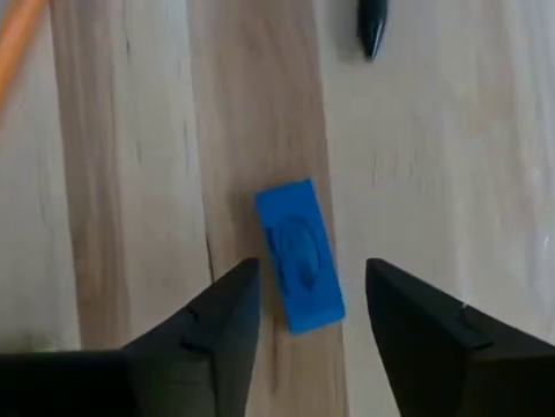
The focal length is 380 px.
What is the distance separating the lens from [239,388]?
79 mm

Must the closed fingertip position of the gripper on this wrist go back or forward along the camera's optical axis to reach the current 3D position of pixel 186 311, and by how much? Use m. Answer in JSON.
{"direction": "back", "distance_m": 0.036}

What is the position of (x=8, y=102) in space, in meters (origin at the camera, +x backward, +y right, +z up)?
(-0.121, -0.086, 0.034)

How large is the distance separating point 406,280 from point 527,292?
79 millimetres

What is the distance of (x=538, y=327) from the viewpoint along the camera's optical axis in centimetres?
13.6

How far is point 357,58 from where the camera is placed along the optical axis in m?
0.130

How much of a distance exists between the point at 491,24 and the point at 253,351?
0.138 m

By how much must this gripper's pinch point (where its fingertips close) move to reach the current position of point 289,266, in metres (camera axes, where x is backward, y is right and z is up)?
(-0.010, -0.008, 0.000)

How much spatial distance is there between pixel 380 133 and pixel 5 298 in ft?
0.446

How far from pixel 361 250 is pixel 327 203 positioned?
0.80 inches

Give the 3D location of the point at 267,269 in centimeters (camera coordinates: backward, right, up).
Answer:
(-12.8, -0.3, -2.1)

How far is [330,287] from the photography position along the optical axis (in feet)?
0.392

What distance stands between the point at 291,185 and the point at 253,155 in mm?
17

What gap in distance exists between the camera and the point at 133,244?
4.89 inches

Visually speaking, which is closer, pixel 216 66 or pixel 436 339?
pixel 436 339

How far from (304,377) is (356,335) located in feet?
0.075

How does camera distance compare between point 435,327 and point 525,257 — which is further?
point 525,257

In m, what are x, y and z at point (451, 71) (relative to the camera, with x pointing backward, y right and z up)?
(-0.133, 0.062, 0.049)

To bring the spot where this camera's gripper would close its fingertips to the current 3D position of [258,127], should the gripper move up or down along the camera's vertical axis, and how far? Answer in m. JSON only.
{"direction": "up", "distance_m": 0.046}

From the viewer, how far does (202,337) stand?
0.206 feet

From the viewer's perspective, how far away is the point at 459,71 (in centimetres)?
13.3

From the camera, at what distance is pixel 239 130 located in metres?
0.127

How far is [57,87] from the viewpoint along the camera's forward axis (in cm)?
12.2

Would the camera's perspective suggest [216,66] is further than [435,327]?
Yes

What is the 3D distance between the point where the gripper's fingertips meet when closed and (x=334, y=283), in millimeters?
13
